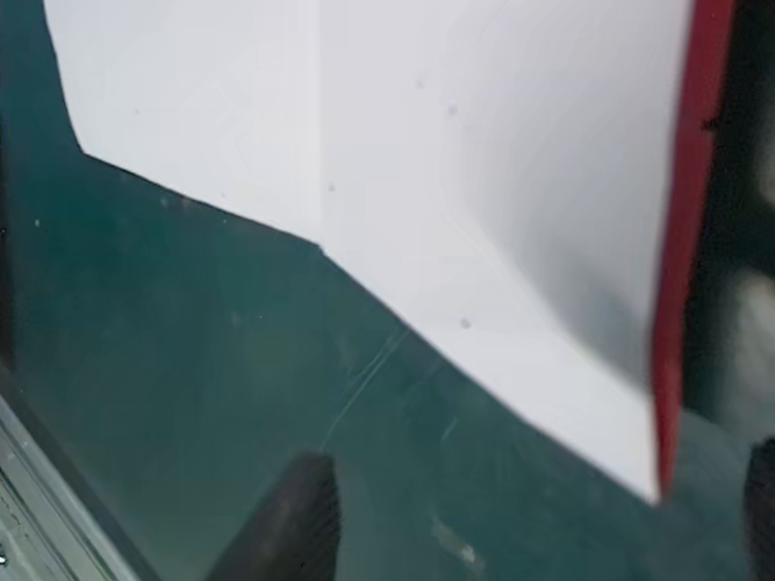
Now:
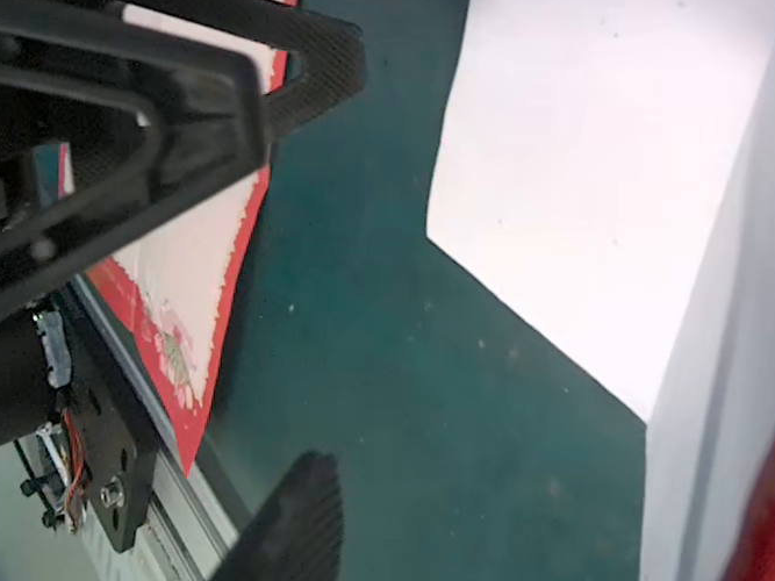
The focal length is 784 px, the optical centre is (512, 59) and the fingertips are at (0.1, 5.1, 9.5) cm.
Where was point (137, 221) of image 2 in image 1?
out of view
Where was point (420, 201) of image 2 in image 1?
[64, 108]
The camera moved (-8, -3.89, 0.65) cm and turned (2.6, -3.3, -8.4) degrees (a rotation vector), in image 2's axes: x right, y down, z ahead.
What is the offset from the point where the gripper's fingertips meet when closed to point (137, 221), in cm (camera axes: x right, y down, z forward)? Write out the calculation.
Same point in image 1: out of view, so can't triangulate
Depth by eye: about 13.4 cm
Right of the camera: about -6.4 cm
Down from the camera: about 2.6 cm
From the fingertips = (right, down, depth) - fingertips = (-6.4, 2.6, 13.4) - (0.1, 5.1, 9.5) = (-6.5, -2.5, 3.9) cm
Between the fingers? no
